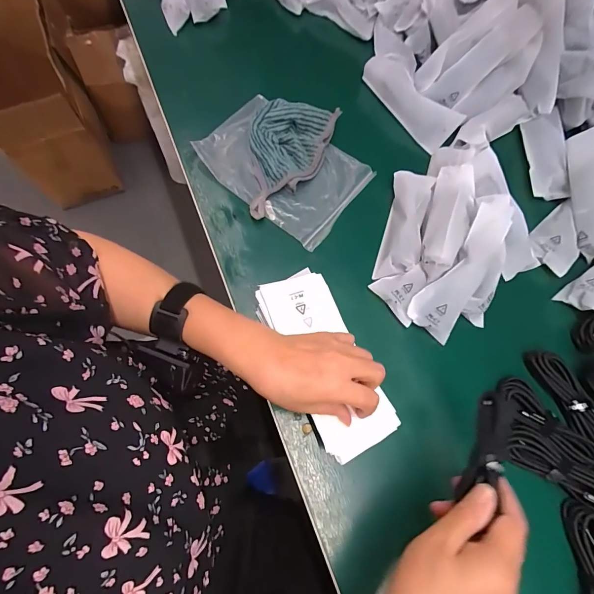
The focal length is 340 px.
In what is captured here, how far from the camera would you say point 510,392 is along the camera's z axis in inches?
14.55

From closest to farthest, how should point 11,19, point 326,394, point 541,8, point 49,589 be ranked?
1. point 49,589
2. point 326,394
3. point 541,8
4. point 11,19

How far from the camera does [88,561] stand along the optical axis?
16.9 cm

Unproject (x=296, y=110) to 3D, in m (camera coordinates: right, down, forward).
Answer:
(-0.001, -0.245, 0.471)

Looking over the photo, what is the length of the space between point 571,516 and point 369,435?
0.709 feet

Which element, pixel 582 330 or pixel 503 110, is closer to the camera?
pixel 582 330

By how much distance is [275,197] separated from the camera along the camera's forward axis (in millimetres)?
453

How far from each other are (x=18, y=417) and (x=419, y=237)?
0.398 metres

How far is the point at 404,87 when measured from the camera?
0.506 meters

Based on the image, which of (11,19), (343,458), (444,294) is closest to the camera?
(343,458)

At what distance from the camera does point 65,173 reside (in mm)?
1138

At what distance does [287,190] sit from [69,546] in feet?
1.322

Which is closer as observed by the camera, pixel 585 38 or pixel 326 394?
pixel 326 394

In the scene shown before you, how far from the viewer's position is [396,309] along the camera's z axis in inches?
15.67

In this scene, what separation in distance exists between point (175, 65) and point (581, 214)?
0.636 metres

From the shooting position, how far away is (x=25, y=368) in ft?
0.618

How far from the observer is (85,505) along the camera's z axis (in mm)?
170

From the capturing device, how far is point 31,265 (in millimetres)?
235

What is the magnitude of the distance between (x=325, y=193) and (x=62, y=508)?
41.4 cm

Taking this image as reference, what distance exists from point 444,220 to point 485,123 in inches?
6.56

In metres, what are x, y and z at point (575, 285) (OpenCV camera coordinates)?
(0.326, -0.011, 0.414)

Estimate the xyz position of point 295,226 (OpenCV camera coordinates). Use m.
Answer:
(-0.002, -0.086, 0.435)

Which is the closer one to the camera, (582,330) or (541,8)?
(582,330)
